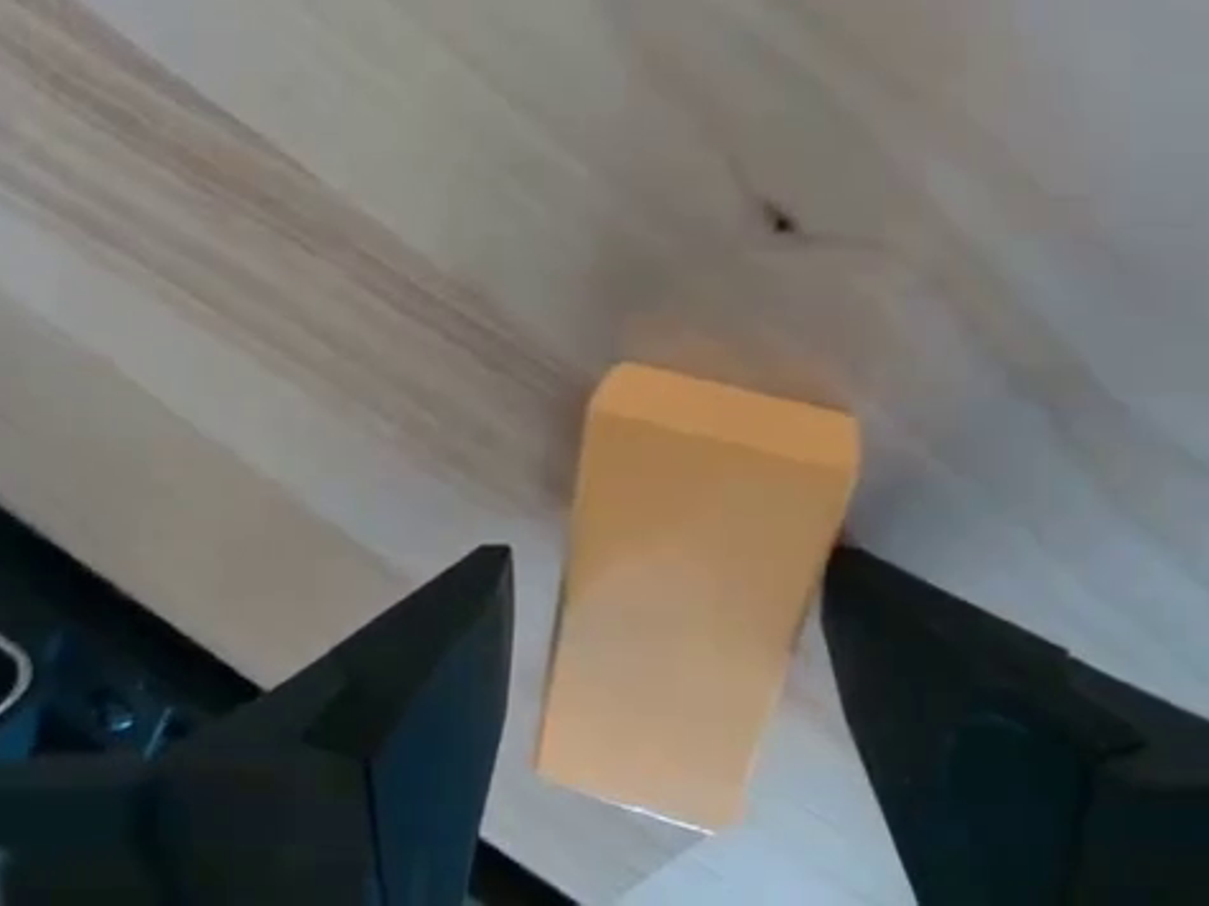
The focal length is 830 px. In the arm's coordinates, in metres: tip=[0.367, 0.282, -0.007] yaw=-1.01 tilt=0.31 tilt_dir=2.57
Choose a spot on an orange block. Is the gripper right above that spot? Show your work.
Orange block: pixel (693, 594)
Where the gripper would land: (679, 591)
Gap right in the image ≈ 0.003 m
Gap up in the image ≈ 0.005 m
Image right, in the arm's axes = (cos(yaw), sin(yaw)) = (cos(-1.01), sin(-1.01)) = (0.532, -0.847)
Image up, in the arm's axes = (-sin(yaw), cos(yaw)) = (0.847, 0.532)
Move = gap right · image right + gap up · image up = 0.003 · (0.532, -0.847) + 0.005 · (0.847, 0.532) = (0.006, 0.000) m
Target = tip + move = (0.367, 0.282) + (0.006, 0.000) = (0.373, 0.282) m
Distance to move = √(0.006² + 0.000²) = 0.006 m
Lined up (within 0.02 m)? 0.006 < 0.02, so yes
